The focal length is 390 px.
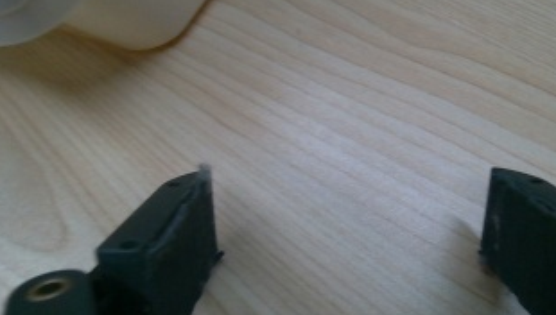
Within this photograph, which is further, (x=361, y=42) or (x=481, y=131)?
(x=361, y=42)

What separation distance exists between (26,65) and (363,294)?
0.146 meters

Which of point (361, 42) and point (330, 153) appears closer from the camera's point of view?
point (330, 153)

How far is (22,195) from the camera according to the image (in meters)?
0.127

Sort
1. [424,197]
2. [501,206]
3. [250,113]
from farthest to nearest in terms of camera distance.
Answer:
[250,113] → [424,197] → [501,206]

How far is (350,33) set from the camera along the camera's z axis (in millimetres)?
151

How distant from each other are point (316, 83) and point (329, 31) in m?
0.027

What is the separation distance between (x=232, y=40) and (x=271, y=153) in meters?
0.053

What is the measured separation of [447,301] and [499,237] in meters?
0.029

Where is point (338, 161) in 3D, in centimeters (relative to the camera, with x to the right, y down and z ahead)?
(1.9, 0.1, 12.3)

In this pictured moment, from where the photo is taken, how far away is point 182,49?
0.500 feet

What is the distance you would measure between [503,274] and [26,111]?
6.11 inches

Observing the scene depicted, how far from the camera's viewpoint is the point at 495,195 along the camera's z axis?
81 mm

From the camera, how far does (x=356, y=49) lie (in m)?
0.147

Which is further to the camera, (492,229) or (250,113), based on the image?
(250,113)

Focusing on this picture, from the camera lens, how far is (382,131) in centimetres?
12.8

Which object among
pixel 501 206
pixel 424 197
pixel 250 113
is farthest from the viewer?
pixel 250 113

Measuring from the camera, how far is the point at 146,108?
0.140 meters

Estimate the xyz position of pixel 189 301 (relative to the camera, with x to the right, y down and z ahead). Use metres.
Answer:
(-0.017, 0.028, 0.078)

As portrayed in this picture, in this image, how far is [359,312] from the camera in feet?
0.330

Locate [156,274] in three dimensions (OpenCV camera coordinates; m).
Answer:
(-0.019, 0.019, 0.064)

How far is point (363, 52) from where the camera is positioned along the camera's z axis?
0.477 ft

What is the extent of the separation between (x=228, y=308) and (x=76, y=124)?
0.083 metres
